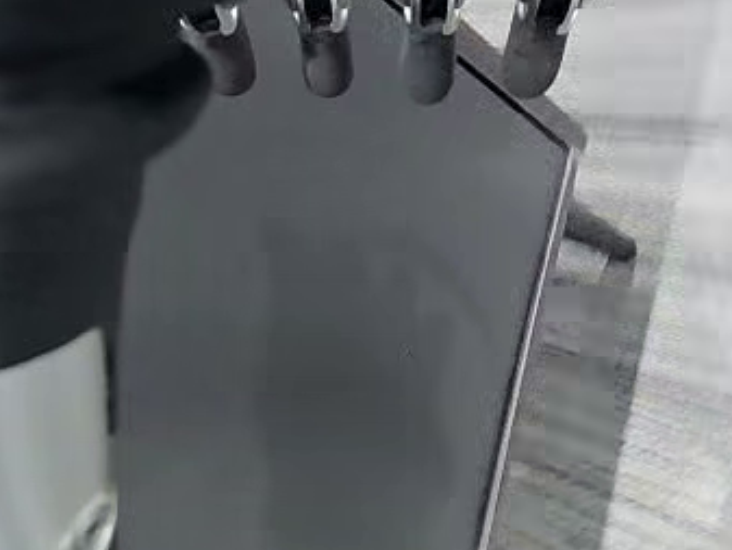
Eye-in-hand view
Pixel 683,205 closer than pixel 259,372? no
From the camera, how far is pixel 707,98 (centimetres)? 64.2
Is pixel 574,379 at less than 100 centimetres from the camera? yes
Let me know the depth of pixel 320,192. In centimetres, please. 27.0
